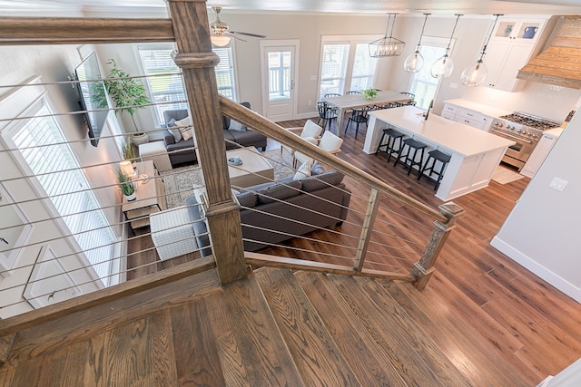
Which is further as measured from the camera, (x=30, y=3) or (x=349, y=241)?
(x=349, y=241)

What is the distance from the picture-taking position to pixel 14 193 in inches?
61.3

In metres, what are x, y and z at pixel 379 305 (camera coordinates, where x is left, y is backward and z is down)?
(-0.61, -1.81, 0.77)

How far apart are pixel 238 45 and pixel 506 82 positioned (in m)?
5.78

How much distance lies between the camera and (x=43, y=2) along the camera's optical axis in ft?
7.30

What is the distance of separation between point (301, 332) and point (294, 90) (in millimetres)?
6914

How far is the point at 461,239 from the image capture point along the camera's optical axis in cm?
365

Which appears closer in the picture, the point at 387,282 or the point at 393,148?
the point at 387,282

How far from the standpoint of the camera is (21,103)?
178 cm

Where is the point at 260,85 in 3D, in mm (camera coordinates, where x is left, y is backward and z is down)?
(757, -6812, -2772)

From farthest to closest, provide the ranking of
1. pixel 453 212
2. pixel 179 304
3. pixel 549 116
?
pixel 549 116 > pixel 453 212 > pixel 179 304

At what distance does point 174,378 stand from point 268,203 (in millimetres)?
2156

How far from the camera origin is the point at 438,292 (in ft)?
9.69

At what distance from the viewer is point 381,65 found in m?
7.96

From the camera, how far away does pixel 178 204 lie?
425cm

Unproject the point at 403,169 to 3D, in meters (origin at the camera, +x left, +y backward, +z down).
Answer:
(-2.28, -5.35, -0.48)

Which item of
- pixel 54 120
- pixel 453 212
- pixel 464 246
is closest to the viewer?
pixel 453 212

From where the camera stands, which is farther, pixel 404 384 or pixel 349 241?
pixel 349 241

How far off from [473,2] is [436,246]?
1.62 meters

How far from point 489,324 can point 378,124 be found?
13.1 feet

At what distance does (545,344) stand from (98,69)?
6731 mm

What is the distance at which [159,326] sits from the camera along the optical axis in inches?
46.6

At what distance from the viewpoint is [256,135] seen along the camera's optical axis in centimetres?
561
